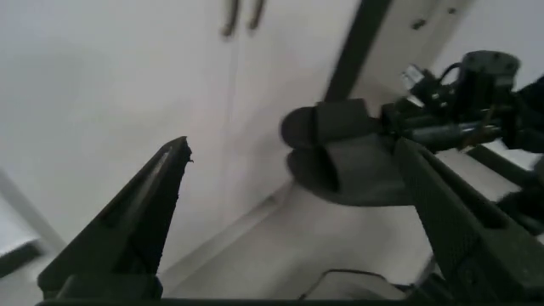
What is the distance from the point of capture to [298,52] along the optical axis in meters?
0.35

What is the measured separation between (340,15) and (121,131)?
0.33m

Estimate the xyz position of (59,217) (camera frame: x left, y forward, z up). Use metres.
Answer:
(0.164, 0.212, -0.047)

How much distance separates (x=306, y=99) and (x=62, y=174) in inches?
13.07

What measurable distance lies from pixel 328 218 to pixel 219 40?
69.9 cm

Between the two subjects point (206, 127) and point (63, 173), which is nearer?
point (63, 173)

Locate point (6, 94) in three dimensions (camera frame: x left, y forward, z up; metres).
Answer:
(0.143, 0.147, 0.034)

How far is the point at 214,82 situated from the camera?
265mm

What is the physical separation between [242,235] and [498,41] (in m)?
1.25

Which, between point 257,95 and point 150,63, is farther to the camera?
point 257,95

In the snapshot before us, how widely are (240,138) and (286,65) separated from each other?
109mm

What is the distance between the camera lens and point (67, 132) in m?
0.18

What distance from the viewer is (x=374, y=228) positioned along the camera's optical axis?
2.826 ft

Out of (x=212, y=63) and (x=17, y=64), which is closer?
(x=17, y=64)

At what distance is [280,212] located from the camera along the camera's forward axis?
0.82m

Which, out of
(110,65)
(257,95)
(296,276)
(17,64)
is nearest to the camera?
(17,64)

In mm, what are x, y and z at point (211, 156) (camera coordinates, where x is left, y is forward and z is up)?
(69, 326, 0)

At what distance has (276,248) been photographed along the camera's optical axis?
744 millimetres

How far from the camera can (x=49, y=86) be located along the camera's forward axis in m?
0.16

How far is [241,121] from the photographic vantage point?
1.100ft

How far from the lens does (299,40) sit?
33.6cm

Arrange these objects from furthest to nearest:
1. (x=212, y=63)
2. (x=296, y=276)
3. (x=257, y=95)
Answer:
1. (x=296, y=276)
2. (x=257, y=95)
3. (x=212, y=63)

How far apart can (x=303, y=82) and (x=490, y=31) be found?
115.4 cm
